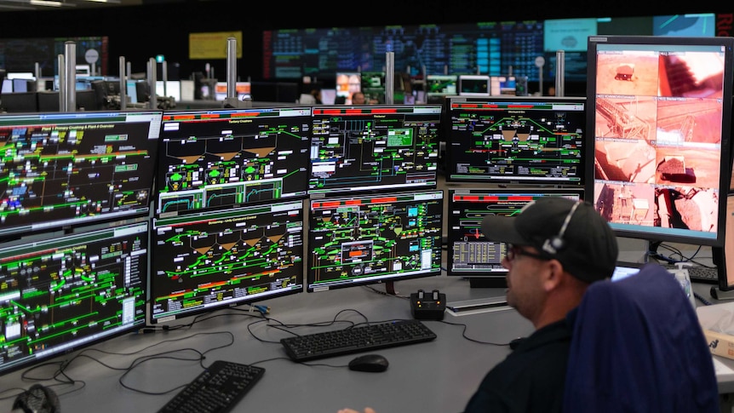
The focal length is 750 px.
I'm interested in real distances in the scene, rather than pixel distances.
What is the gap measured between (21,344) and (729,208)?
2402mm

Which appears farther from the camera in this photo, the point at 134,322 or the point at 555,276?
the point at 134,322

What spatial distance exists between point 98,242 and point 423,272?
1.20 m

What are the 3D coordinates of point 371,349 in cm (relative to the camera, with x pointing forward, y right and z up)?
(220, 1, -42)

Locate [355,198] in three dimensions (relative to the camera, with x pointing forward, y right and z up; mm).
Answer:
(2584, -40, 26)

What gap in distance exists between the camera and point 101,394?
1.86 m

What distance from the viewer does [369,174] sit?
2.65 meters

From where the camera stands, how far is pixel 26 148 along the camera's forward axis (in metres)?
1.86

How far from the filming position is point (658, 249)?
3.38 meters

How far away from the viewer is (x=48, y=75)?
16.5 m

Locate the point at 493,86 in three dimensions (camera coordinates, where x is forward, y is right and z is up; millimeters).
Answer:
(10555, 1783, 1693)

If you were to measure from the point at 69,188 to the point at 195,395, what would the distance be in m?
0.65

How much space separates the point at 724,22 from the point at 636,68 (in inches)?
350

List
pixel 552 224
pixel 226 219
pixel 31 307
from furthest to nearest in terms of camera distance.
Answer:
pixel 226 219 > pixel 31 307 > pixel 552 224

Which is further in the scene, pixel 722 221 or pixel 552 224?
pixel 722 221

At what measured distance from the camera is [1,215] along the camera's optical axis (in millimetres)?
1845

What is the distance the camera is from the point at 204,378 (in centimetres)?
192

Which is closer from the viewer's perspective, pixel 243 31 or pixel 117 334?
pixel 117 334

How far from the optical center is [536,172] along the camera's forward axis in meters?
2.88

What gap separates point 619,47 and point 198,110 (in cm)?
151

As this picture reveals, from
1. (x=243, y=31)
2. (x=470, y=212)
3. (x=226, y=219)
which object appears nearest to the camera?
(x=226, y=219)

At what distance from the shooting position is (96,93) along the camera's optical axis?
6.54 meters

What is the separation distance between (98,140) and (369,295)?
117 cm
